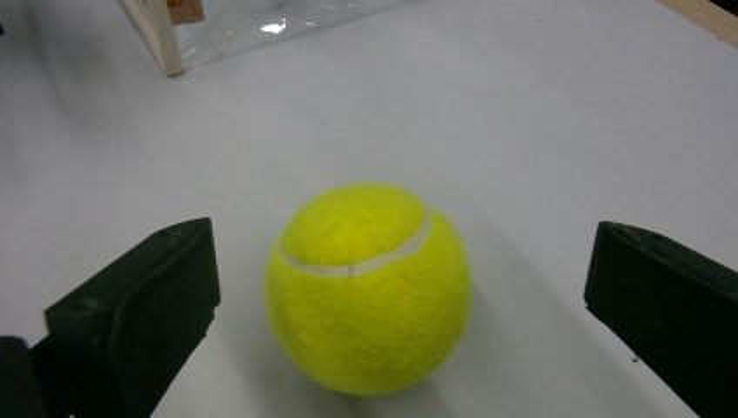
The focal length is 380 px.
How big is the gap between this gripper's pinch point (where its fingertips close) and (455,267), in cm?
2.0

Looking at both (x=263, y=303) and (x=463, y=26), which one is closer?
(x=263, y=303)

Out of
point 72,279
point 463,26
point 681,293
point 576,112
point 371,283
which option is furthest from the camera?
point 463,26

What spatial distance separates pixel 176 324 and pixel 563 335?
0.149m

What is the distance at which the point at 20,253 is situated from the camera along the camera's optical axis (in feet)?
0.520

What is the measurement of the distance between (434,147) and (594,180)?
0.287 feet

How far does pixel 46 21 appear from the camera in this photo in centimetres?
23.8

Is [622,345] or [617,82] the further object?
[617,82]

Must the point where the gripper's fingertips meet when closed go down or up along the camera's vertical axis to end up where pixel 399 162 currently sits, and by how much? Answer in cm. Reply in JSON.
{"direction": "up", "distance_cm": 3.0}

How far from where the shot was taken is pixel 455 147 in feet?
0.680

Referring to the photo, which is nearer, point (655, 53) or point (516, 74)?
point (516, 74)

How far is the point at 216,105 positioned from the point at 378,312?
16.8 centimetres

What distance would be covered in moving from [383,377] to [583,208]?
147mm

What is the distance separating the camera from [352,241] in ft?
0.325

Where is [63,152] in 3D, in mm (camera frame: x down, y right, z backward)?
(-28, -152, -187)

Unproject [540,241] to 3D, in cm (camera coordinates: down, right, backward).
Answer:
(1.6, 8.2, -18.0)

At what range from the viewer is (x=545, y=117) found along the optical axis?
22.4 centimetres

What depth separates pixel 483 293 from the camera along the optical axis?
0.538ft

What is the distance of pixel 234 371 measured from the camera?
0.462 feet

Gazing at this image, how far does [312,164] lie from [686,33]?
30.2 centimetres

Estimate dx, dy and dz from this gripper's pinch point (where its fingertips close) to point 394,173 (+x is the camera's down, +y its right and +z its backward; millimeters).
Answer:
(-25, 4, -82)

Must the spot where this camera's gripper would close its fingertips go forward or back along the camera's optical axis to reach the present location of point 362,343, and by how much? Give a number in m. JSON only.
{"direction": "back", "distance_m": 0.017}

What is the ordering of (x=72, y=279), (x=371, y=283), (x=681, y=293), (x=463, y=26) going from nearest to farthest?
(x=681, y=293), (x=371, y=283), (x=72, y=279), (x=463, y=26)

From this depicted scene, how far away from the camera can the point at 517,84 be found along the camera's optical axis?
23.8 cm

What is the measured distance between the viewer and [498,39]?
0.262 meters

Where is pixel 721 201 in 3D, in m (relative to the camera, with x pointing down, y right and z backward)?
(-0.004, 0.188, -0.200)

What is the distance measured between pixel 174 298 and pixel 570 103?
24.3cm
